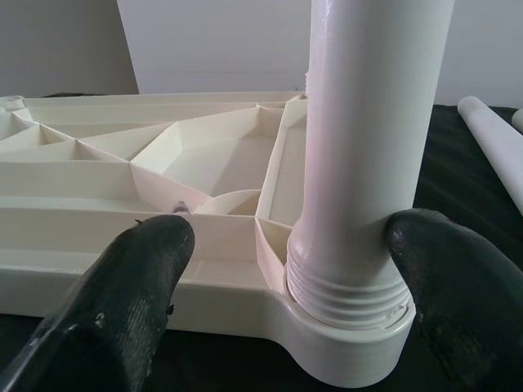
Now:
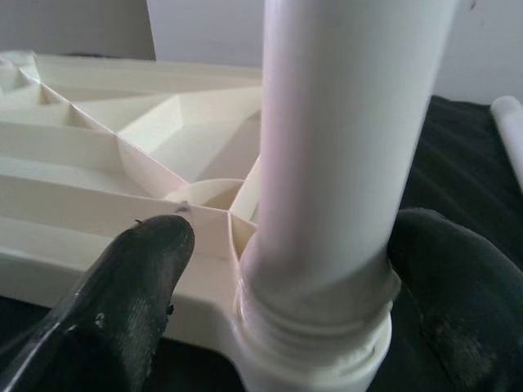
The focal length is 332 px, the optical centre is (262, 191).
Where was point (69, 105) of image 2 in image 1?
[75, 141]
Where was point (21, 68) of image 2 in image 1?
[15, 112]
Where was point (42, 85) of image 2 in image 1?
[41, 126]
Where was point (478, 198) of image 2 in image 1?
[464, 185]
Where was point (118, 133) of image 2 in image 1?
[132, 161]
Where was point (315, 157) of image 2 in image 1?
[370, 140]
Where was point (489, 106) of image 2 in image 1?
[456, 106]
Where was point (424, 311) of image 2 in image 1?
on the gripper
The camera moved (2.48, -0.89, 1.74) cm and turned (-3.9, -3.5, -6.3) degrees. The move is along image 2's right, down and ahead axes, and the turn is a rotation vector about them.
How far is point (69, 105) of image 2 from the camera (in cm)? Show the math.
In image 1: (75, 141)
Lens distortion: small
Without the rotation = (75, 141) rotated by (3.9, 3.5, 6.3) degrees = (106, 101)
Shift in x = 106 - 69 = 37 px
Pixels from centre = 106 - 262 = -156 px
Depth = (focal length * move right - pixels from centre * move ahead) / shift = (332 * 2.48 - (-156) * 1.74) / 37 = (823.36 - (-271.44)) / 37 = 1094.8 / 37 = 29.6 cm
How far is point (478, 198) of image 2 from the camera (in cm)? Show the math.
In image 1: (464, 185)
Lens distortion: small
Without the rotation = (464, 185) rotated by (3.9, 3.5, 6.3) degrees = (494, 186)
Shift in x = 494 - 478 = 16 px
Pixels from centre = 494 - 262 = 232 px
Depth = (focal length * move right - pixels from centre * move ahead) / shift = (332 * 2.48 - 232 * 1.74) / 16 = (823.36 - 403.68) / 16 = 419.68 / 16 = 26.2 cm
